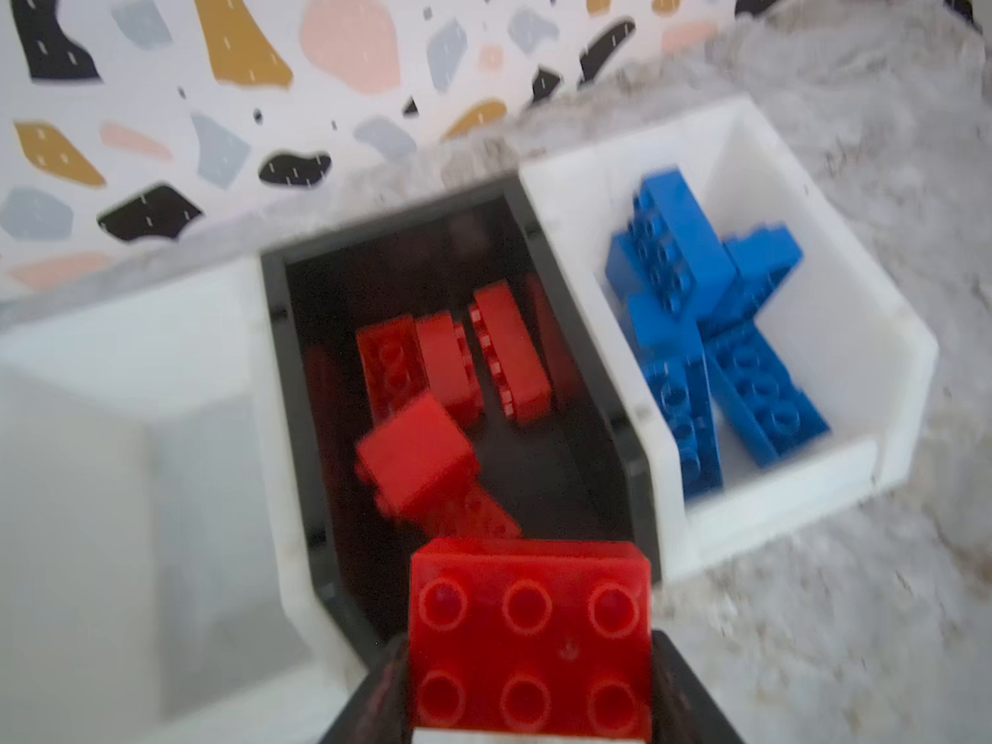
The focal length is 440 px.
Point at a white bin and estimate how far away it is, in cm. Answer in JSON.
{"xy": [855, 344], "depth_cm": 19.1}
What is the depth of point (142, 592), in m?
0.21
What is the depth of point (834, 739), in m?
0.19
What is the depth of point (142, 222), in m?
0.30
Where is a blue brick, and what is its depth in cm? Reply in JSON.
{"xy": [772, 415], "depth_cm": 21.5}
